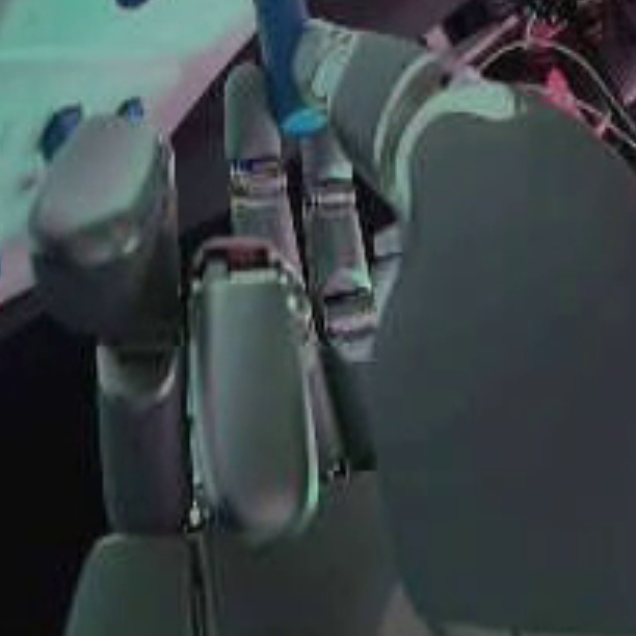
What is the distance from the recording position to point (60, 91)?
149 mm

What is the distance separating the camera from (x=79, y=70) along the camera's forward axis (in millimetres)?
147

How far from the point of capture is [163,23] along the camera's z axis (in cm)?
16.1

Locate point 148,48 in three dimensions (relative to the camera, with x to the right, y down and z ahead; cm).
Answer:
(-8.2, -9.3, 17.0)

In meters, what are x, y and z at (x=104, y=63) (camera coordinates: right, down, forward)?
(-0.095, -0.080, 0.156)

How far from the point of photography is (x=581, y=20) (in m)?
0.42

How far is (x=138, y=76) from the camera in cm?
18.4

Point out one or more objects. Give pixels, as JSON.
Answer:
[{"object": "blue peg", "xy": [275, 20]}]

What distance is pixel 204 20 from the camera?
7.12 inches

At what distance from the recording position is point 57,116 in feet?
0.51

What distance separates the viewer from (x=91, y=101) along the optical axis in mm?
170
